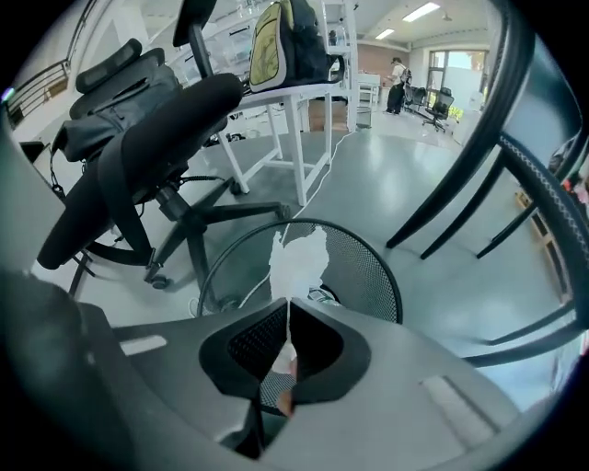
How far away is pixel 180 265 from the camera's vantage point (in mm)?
518

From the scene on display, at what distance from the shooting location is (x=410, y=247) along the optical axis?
1.303 feet

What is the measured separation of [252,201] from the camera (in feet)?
2.175

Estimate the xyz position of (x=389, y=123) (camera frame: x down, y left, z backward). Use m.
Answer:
(-2.083, -1.864, -1.950)

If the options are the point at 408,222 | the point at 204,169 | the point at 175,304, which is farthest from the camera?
the point at 204,169

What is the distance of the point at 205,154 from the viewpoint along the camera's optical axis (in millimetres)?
1354

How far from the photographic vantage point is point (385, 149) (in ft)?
2.617

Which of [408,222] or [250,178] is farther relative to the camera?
[250,178]

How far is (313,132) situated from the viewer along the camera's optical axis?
3.725ft

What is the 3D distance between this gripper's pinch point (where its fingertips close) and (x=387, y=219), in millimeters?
536

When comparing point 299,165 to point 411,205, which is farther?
point 411,205

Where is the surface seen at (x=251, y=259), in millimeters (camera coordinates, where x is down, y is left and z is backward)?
(100, 147, -482)

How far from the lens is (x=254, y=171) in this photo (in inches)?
27.86

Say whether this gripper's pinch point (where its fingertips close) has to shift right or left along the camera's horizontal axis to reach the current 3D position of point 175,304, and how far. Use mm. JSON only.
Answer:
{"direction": "left", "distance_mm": 457}

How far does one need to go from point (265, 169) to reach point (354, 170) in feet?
1.730

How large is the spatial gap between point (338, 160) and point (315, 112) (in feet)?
3.223

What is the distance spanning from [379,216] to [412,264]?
0.214 meters

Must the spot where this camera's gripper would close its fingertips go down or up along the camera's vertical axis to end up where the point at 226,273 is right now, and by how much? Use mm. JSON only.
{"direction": "down", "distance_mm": 99}

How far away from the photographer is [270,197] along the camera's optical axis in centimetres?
65.6

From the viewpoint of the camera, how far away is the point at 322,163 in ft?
2.143

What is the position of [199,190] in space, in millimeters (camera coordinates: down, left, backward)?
(-297, 675, -876)

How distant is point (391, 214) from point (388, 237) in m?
0.118

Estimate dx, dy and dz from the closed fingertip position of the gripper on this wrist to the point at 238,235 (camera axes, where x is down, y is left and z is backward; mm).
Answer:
(-40, 211, -436)

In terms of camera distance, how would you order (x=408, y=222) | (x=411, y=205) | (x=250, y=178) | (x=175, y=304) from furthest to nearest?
(x=250, y=178)
(x=411, y=205)
(x=175, y=304)
(x=408, y=222)

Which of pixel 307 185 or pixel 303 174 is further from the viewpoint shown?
pixel 307 185

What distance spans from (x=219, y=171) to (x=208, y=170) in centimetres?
17.0

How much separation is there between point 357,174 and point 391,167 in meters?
0.239
